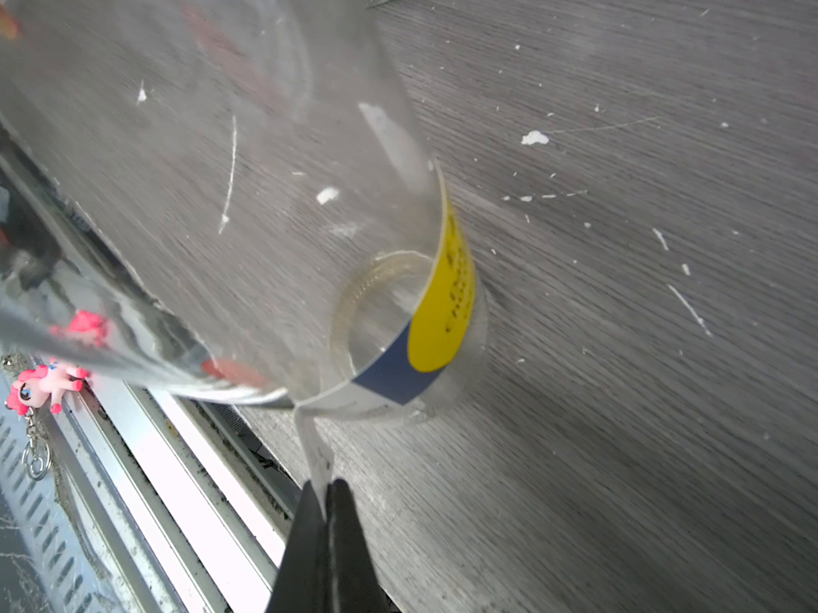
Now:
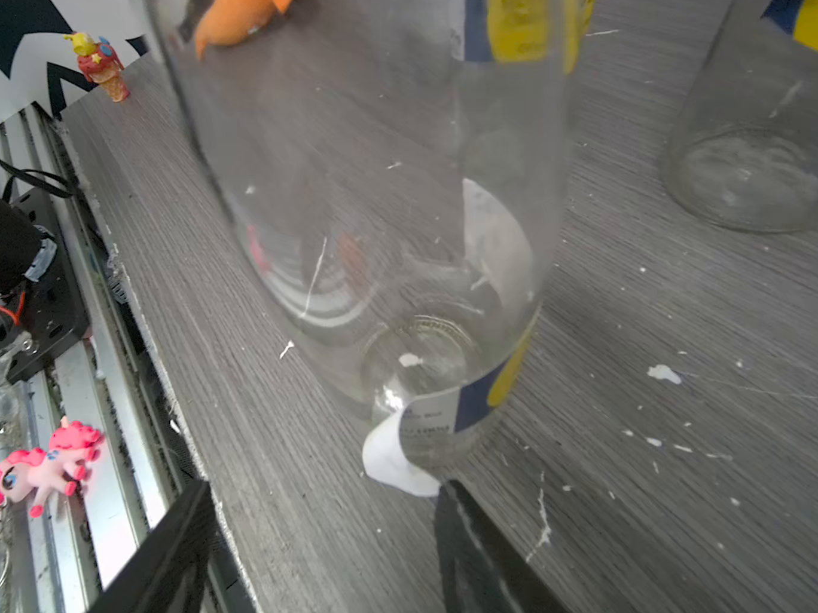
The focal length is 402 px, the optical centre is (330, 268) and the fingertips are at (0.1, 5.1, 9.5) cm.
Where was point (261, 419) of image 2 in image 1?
[215, 284]
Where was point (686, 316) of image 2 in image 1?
[553, 80]
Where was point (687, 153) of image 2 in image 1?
out of view
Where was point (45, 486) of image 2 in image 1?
[57, 389]
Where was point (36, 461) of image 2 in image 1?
[43, 374]
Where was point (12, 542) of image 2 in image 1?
[47, 436]
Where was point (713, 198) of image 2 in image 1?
out of view
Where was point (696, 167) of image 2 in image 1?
out of view
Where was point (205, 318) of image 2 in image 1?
[150, 220]
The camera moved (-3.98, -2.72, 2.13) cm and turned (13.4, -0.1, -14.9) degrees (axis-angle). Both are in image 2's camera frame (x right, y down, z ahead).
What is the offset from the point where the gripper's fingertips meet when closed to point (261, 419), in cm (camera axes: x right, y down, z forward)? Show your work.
Match in image 1: (215, 284)
Lens distortion: small, but non-square pixels can throw off triangulation
Estimated depth ≈ 21.0 cm
Right of the camera ≈ -3.6 cm
Down from the camera ≈ 7.3 cm
From the fingertips = (right, down, depth) - fingertips = (-3.6, 7.3, 21.0) - (0.1, 5.1, 9.5) = (-3.7, 2.2, 11.5) cm
Between the fingers? no
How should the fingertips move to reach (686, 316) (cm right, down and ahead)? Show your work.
Match in image 1: (553, 80)
Lens distortion: small
Without the rotation = (553, 80) rotated by (-13.4, 0.1, 14.9) degrees = (567, 242)
Disparity in x = 567 - 686 = -119 px
Pixels from centre = 567 - 330 = 237 px
Depth = (focal length * move right - pixels from centre * move ahead) / disparity = (402 * (-3.98) - 237 * 2.13) / (-119) = (-1599.96 - 504.81) / (-119) = -2104.77 / (-119) = 17.7 cm
Right of the camera = (x - centre x) * depth / focal length = (686 - 330) * 17.7 / 402 = 15.7 cm
Down from the camera = (y - centre y) * depth / focal length = (316 - 268) * 17.7 / 402 = 2.1 cm
From the fingertips = (right, down, depth) - fingertips = (15.7, 2.1, 17.7) - (0.1, 5.1, 9.5) = (15.6, -3.0, 8.2) cm
Between the fingers? no
